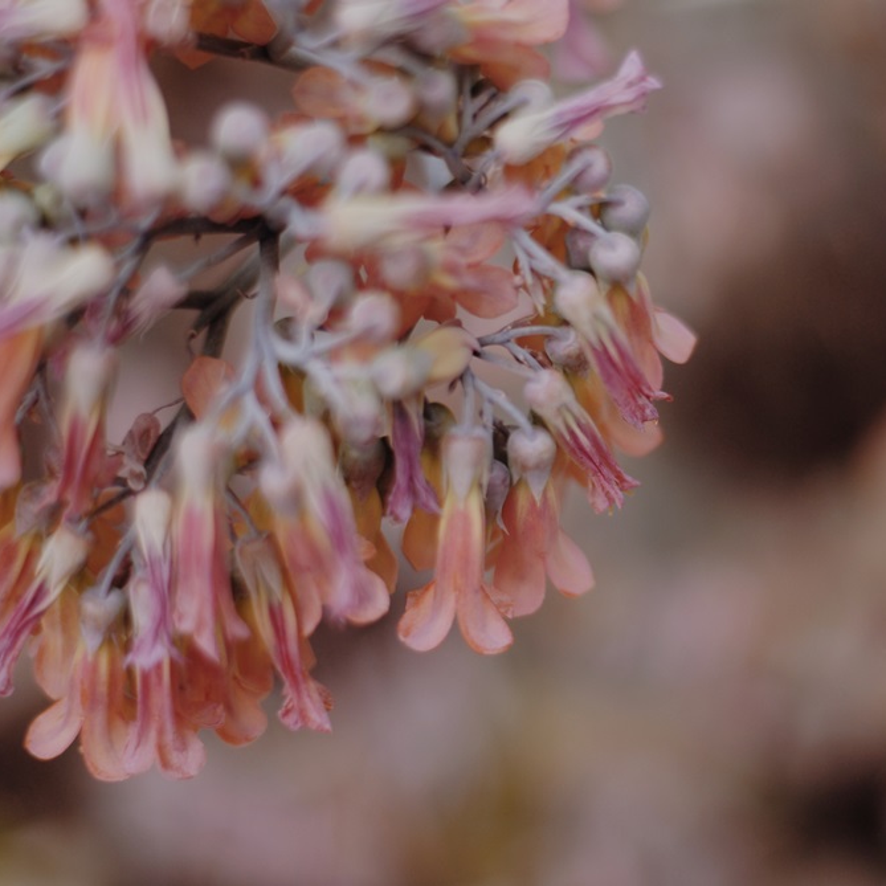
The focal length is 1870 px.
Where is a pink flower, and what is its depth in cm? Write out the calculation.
Position in the image: (204, 546)
Endpoints: (196, 424), (209, 660)
Size in the image = sqrt((209 - 196)**2 + (660 - 424)**2) = 236 px
True size ~ 2.3 cm
Depth = focal length * true size / size in the image = 1870 * 2.3 / 236 = 18.2 cm
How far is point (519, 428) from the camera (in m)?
0.198
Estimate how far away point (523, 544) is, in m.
0.203
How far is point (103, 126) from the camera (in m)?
0.174
